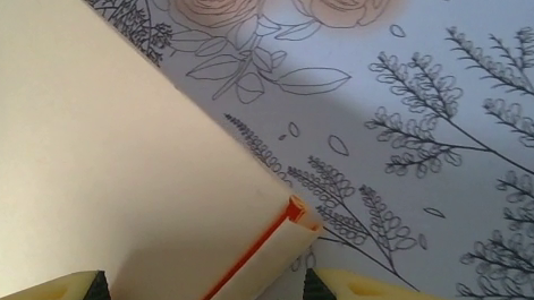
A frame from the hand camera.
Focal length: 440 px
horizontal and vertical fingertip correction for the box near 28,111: Left by 0.05 m / up by 0.03 m
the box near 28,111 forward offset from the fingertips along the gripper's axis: 0.03 m
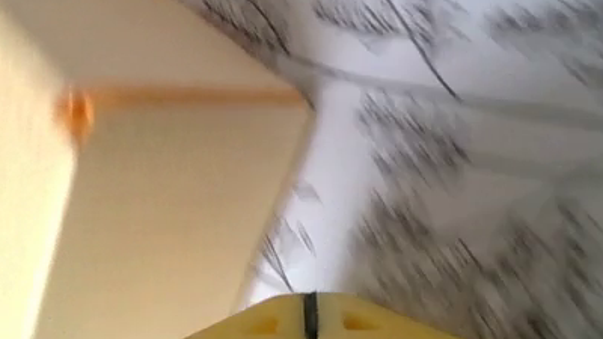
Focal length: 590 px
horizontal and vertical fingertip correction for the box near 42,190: Left by 0.03 m / up by 0.03 m
